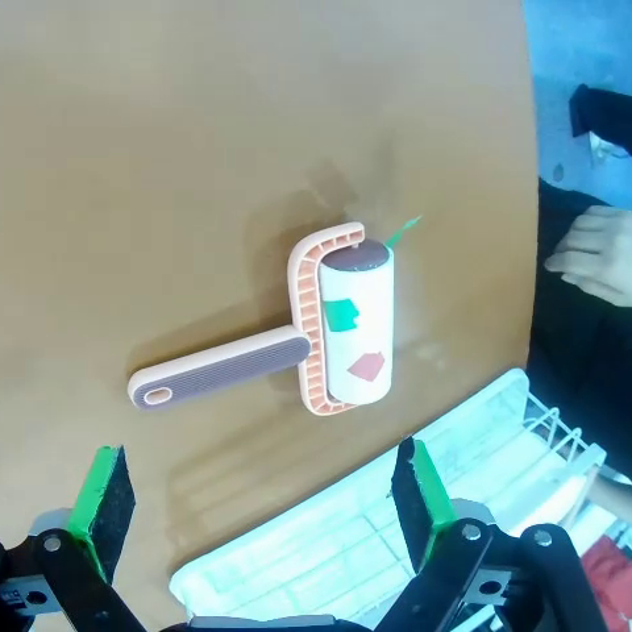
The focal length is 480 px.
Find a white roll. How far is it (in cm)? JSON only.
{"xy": [354, 275], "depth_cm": 26.1}
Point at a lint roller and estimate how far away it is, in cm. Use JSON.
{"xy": [337, 339], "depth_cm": 29.0}
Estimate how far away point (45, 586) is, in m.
0.086
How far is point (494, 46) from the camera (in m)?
0.274
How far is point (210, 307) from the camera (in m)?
0.284
